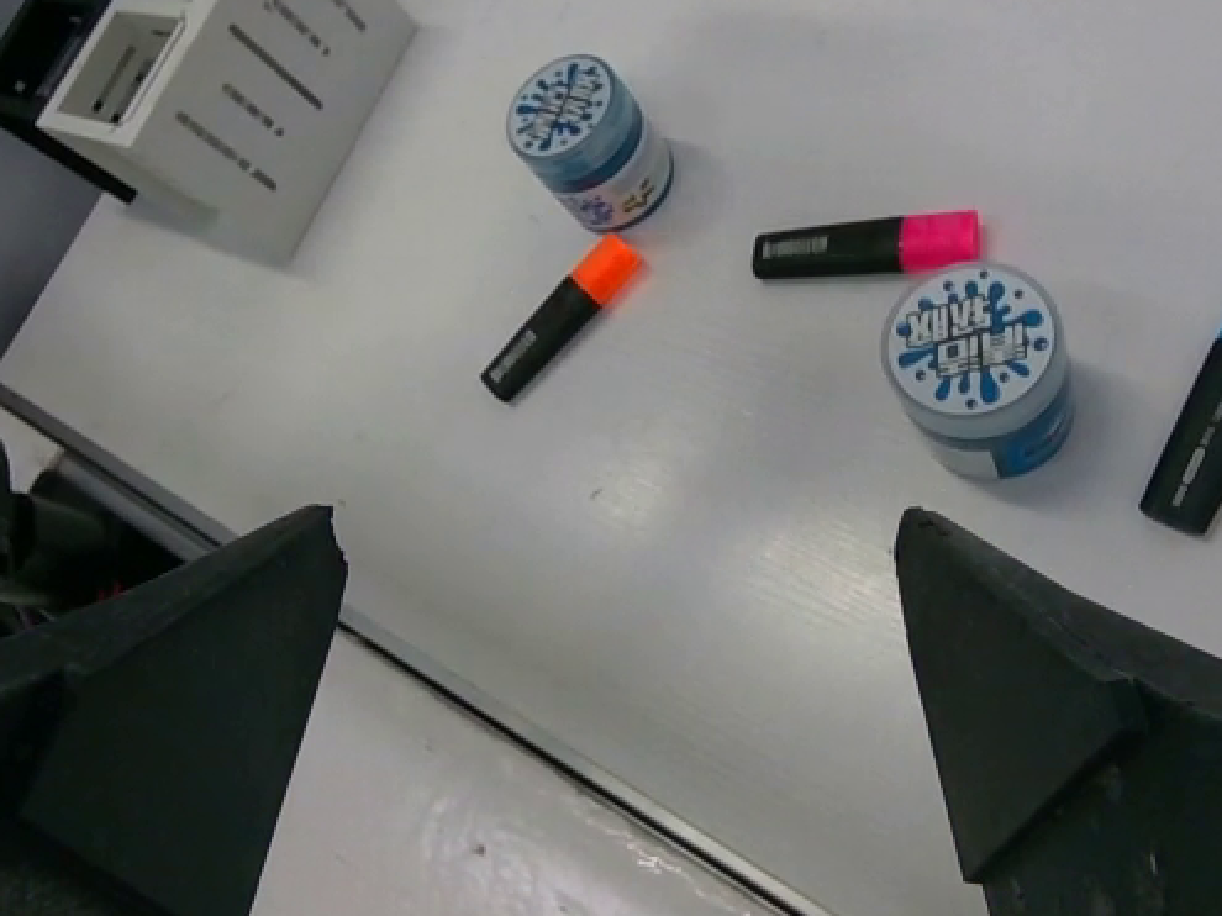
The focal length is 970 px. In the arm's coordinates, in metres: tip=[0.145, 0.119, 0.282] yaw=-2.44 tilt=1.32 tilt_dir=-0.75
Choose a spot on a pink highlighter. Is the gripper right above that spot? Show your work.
Pink highlighter: at (909, 240)
Going straight down, the gripper lands at: (946, 714)
Offset right in the image ≈ 0.011 m (as if seen from straight overhead; perspective puts the point's pixel left of the landing spot)
Offset up in the image ≈ 0.200 m
Image right, in the arm's axes = (cos(yaw), sin(yaw)) = (cos(-2.44), sin(-2.44)) = (-0.764, -0.645)
Image up, in the arm's axes = (-sin(yaw), cos(yaw)) = (0.645, -0.764)
Move = offset right × image right + offset up × image up = 0.011 × (-0.764, -0.645) + 0.200 × (0.645, -0.764) = (0.121, -0.160) m
Goal = tip + move = (0.145, 0.119) + (0.121, -0.160) = (0.266, -0.041) m
Length of the move = √(0.121² + (-0.160)²) = 0.201 m
Lined up (within 0.02 m)? 0.201 ≥ 0.02, so no
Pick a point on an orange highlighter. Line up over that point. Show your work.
Orange highlighter: at (613, 262)
Going straight down, the gripper lands at: (946, 714)
Offset right in the image ≈ -0.139 m
Offset up in the image ≈ 0.230 m
Image right, in the arm's axes = (cos(yaw), sin(yaw)) = (cos(-2.44), sin(-2.44)) = (-0.764, -0.645)
Image up, in the arm's axes = (-sin(yaw), cos(yaw)) = (0.645, -0.764)
Move = offset right × image right + offset up × image up = -0.139 × (-0.764, -0.645) + 0.230 × (0.645, -0.764) = (0.255, -0.086) m
Goal = tip + move = (0.145, 0.119) + (0.255, -0.086) = (0.400, 0.033) m
Length of the move = √(0.255² + (-0.086)²) = 0.269 m
Lined up before moving (within 0.02 m)? 0.269 ≥ 0.02, so no
